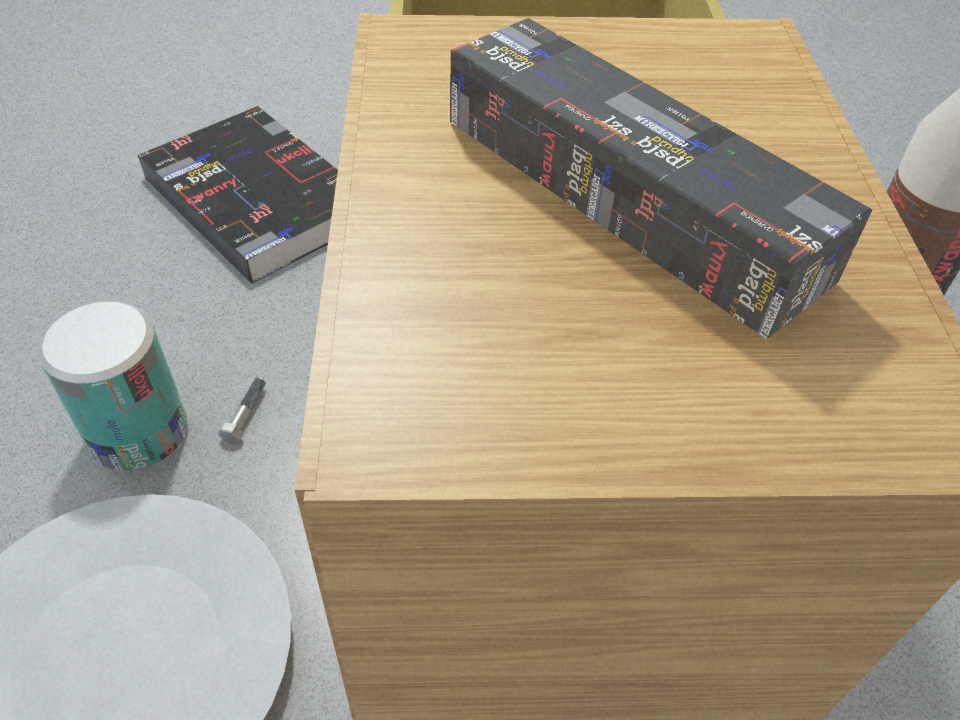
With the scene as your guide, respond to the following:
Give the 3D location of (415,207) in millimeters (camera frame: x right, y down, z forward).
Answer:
(-27, -63, 349)

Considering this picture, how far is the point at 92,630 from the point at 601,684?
0.348 meters

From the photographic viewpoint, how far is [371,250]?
33.1 cm

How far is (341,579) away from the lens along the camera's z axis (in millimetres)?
295

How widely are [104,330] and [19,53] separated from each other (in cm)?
63.1

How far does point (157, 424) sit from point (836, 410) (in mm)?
477

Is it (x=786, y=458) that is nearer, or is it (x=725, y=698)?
(x=786, y=458)

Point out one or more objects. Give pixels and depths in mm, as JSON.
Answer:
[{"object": "can", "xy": [115, 384], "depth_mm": 558}, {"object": "book", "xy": [248, 190], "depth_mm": 806}]

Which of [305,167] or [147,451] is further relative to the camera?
[305,167]

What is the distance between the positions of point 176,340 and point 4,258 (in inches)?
8.03

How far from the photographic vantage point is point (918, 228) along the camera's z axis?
0.641 meters

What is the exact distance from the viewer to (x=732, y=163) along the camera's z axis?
12.33 inches

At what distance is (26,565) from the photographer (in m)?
0.563

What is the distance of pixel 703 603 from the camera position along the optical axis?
317 millimetres

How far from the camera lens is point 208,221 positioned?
0.775m

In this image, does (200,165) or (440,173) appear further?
(200,165)

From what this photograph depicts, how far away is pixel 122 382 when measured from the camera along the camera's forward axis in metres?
0.560

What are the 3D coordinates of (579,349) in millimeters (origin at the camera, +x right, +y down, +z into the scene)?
(35, -4, 300)
